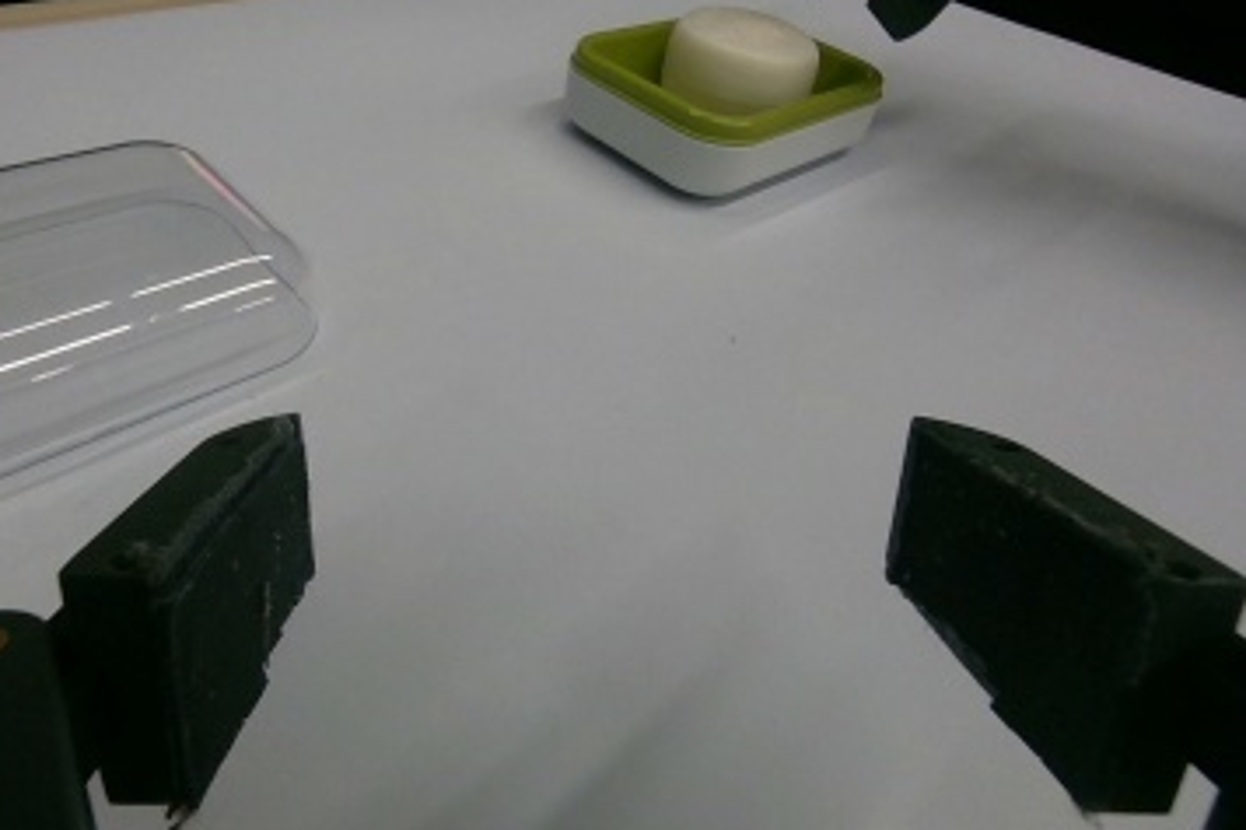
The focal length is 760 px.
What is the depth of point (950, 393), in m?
0.25
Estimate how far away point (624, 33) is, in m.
0.33
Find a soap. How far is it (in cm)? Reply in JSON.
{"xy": [740, 68], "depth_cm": 30.9}
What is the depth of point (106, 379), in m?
0.20
